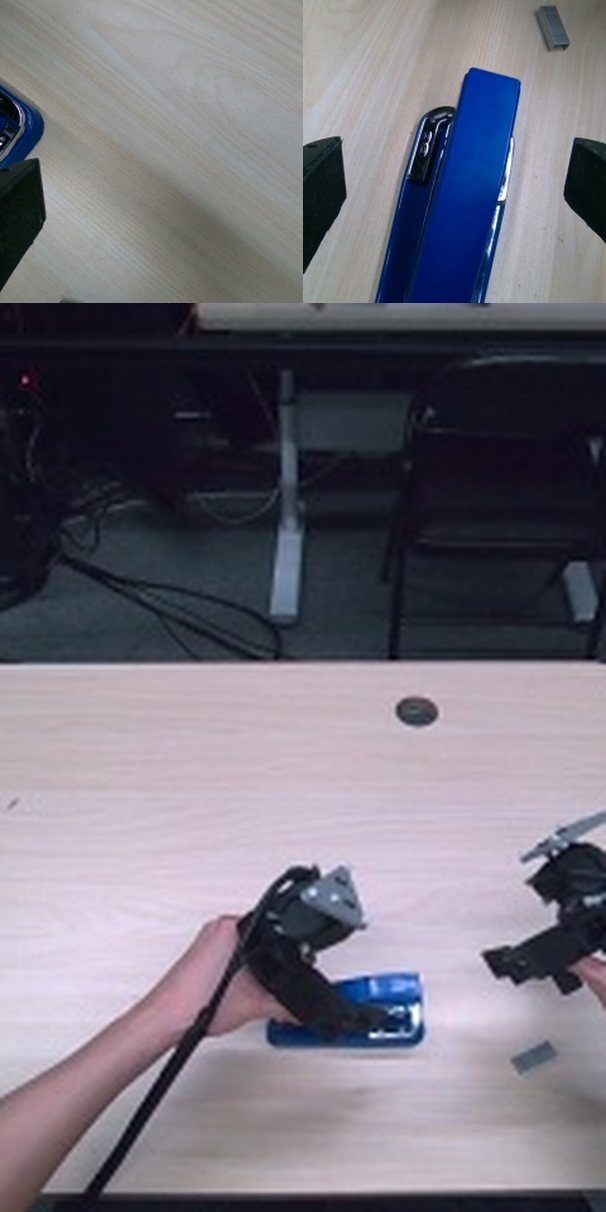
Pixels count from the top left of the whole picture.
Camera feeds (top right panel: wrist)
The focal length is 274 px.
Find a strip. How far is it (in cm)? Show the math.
Location: (552, 25)
Edge pixels: (542, 31), (562, 23)
Apparent size = √((562 - 542)² + (31 - 23)²) = 22 px
True size ≈ 1.5 cm
Distance from the camera = focal length · true size / apparent size = 274 · 1.5 / 22 = 18.7 cm
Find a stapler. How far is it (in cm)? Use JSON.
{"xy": [454, 208], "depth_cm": 10.3}
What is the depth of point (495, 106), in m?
0.111
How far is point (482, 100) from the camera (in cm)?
11.1
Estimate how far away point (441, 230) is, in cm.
10.1
